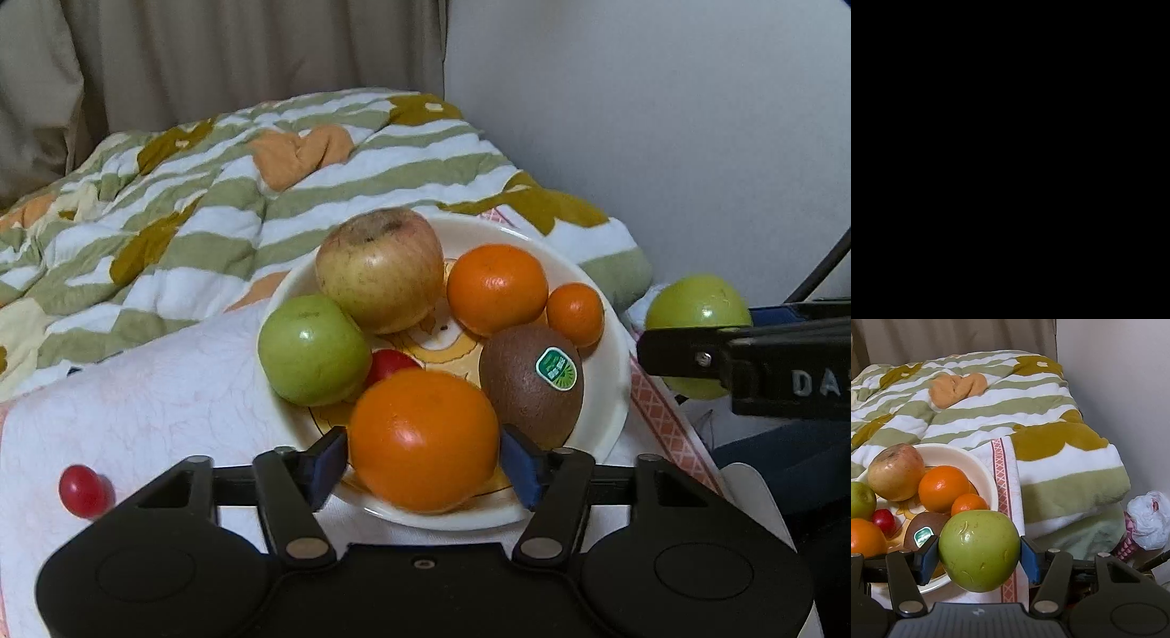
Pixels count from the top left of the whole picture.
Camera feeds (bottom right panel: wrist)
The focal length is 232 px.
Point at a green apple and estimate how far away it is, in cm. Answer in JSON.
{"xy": [979, 550], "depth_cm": 11.4}
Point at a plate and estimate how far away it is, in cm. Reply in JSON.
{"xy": [988, 478], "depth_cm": 25.3}
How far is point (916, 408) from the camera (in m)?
0.711
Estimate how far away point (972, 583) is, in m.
0.116
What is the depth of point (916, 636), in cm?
4.5
